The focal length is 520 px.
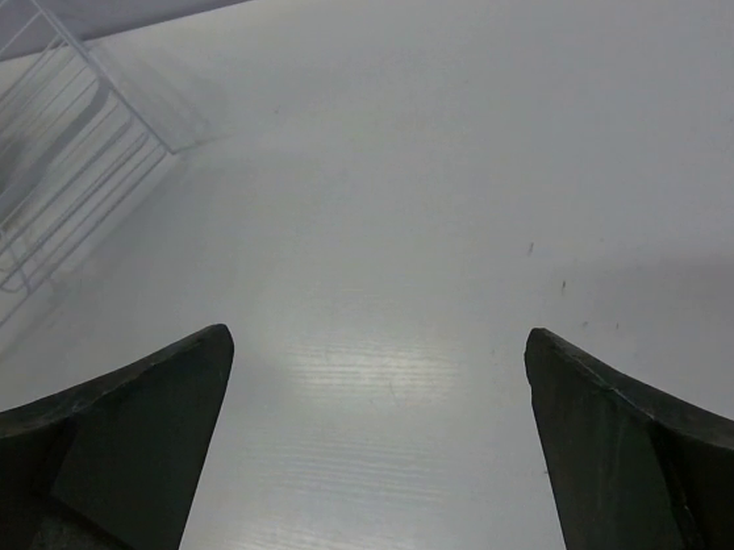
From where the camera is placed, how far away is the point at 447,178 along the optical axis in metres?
0.405

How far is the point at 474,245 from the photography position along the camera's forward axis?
0.380 m

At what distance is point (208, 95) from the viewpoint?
0.536 metres

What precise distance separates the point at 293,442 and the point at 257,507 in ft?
0.177

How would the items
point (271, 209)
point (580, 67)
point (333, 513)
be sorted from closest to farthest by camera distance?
point (333, 513) < point (580, 67) < point (271, 209)

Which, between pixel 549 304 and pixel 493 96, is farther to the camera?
pixel 493 96

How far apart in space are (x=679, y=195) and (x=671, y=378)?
4.81 inches

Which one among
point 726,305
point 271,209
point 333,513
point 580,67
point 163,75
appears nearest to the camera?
point 726,305

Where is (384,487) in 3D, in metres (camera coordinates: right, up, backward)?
(0.012, -0.147, -0.355)

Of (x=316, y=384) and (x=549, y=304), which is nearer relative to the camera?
(x=549, y=304)

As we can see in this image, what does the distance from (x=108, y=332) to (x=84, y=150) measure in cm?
22.3

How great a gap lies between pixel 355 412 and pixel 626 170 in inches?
10.20

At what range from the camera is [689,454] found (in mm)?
65

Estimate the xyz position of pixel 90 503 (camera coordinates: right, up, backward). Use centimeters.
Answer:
(-4.5, -3.7, -8.5)

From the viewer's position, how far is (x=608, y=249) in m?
0.340

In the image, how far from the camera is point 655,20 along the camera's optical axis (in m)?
0.377

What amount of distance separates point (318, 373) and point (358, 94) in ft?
0.812

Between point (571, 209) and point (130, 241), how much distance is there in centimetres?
40.8

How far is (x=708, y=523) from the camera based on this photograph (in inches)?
2.40

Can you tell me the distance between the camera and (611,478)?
0.089 metres

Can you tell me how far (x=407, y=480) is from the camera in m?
0.351

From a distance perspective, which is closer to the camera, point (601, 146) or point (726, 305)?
point (726, 305)

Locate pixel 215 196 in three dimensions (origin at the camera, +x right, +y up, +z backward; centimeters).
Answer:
(-14.2, 7.3, -49.2)
